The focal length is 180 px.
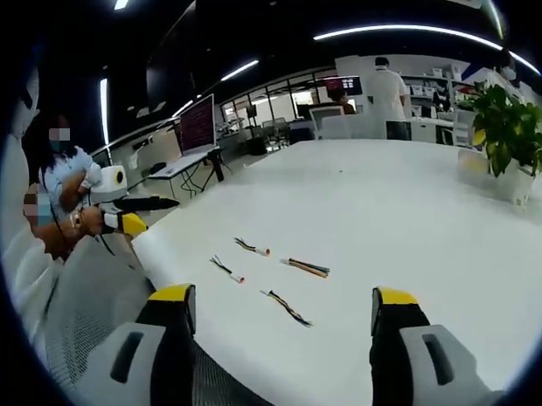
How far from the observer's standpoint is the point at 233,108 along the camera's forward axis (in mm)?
5450

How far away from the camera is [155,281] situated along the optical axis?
0.992ft

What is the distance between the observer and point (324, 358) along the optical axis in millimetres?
136

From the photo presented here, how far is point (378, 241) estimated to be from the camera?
0.265m

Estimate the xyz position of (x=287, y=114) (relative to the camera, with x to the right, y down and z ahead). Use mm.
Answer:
(482, -2775, 5316)

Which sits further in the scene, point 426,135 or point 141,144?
point 141,144

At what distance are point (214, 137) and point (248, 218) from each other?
44.2 centimetres

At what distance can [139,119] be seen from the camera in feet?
12.941

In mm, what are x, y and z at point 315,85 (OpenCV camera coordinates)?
(1264, -3523, 4567)

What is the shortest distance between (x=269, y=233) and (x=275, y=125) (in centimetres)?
532.8

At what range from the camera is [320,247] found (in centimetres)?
29.5

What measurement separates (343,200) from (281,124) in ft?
17.084

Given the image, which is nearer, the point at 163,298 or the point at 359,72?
the point at 163,298

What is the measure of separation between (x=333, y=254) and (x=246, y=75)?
6161 millimetres

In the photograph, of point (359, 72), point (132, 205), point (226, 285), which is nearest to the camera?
point (226, 285)

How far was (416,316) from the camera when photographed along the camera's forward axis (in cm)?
5.7

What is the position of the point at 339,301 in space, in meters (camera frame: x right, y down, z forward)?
(0.085, 0.124, 0.196)

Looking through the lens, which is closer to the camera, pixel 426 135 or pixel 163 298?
pixel 163 298

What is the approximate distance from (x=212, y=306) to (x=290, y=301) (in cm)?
11.7

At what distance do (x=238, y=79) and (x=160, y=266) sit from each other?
20.234 feet

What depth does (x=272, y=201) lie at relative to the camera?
0.497 m

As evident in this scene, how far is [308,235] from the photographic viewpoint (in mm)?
333

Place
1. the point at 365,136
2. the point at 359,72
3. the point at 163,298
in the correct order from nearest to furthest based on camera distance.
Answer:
the point at 163,298 < the point at 365,136 < the point at 359,72
